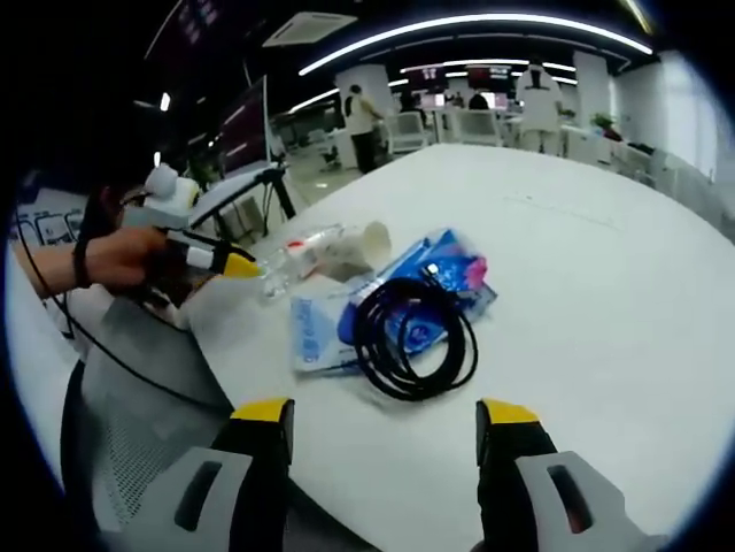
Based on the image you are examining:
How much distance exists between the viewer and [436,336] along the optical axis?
0.737ft

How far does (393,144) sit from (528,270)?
291.8 cm

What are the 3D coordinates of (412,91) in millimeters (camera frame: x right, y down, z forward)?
(491, -2756, 2596)

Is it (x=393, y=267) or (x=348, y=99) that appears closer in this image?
(x=393, y=267)

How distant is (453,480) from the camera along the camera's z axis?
0.432 ft

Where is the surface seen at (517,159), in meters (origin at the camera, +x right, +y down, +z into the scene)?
(0.481, -0.440, 0.656)

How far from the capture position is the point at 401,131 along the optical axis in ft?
8.08

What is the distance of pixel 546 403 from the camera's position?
6.05 inches

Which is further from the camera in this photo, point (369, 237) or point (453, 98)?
point (453, 98)

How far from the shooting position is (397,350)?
0.20 metres

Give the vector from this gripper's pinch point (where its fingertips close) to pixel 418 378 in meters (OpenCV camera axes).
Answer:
(0.021, 0.019, 0.056)

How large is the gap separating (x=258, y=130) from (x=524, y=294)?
628mm

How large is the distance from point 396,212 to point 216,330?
15.50 inches

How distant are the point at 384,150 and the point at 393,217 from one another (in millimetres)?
3102

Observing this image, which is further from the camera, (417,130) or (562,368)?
(417,130)

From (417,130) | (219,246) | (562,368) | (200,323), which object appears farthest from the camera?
(417,130)

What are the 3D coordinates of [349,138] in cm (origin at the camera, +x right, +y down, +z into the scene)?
(-42.0, -219.6, 311.5)

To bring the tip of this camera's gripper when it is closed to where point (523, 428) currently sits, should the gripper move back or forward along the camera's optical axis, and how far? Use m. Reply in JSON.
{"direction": "back", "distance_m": 0.059}

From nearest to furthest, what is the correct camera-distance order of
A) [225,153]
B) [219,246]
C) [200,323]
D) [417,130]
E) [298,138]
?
[219,246] → [200,323] → [225,153] → [417,130] → [298,138]

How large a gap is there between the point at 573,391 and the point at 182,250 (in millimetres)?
429

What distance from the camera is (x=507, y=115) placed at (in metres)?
2.23

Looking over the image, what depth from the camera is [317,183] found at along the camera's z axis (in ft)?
10.82

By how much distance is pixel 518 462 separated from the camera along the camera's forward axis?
51mm

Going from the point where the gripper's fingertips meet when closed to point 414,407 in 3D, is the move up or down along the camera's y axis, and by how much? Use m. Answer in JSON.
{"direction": "down", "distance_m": 0.047}

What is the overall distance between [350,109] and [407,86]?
38.22 inches

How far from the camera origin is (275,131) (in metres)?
3.71

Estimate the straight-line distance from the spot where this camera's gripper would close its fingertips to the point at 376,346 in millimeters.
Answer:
68
